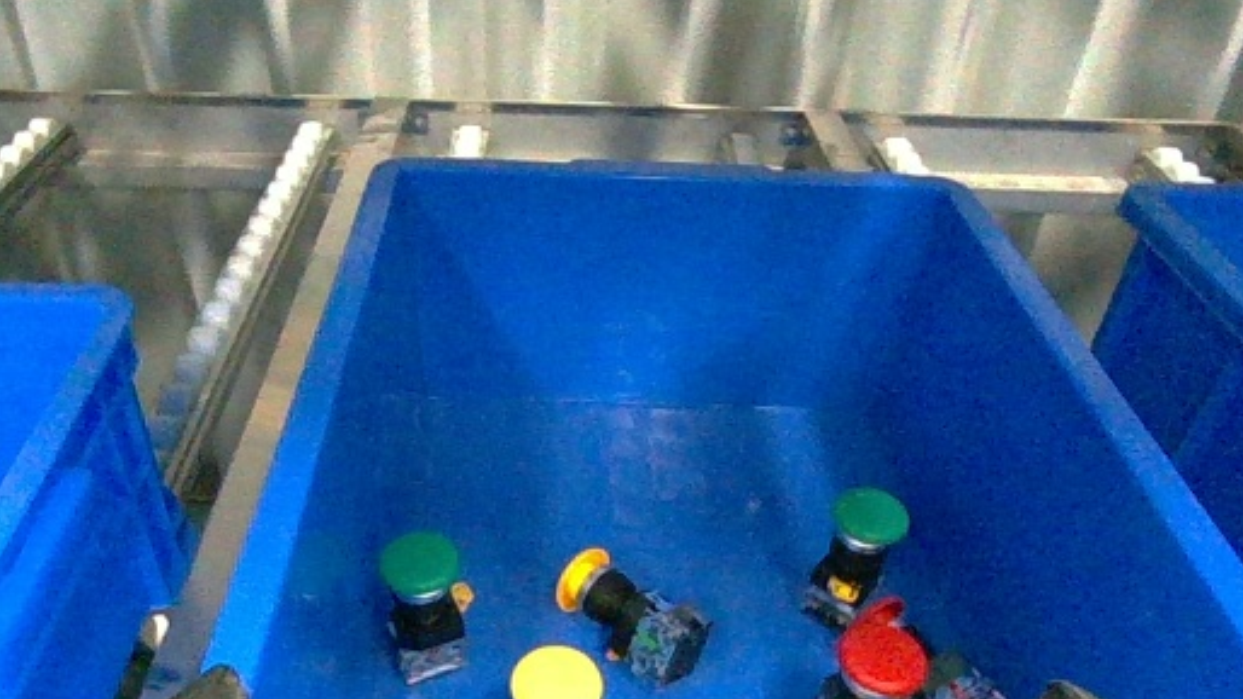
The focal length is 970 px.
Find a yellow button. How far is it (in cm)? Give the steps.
Pixel: (557, 683)
Endpoints: (511, 686), (600, 686)
Span in the image = 600 − 511 = 89 px
Physical span ≈ 4.0 cm
Distance = focal length × physical span ÷ span in the image = 970 × 4.0 ÷ 89 = 43.6 cm
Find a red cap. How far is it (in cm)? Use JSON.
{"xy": [886, 659], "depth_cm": 43.1}
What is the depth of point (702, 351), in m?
0.66
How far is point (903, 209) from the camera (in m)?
0.60
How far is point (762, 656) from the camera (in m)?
0.52
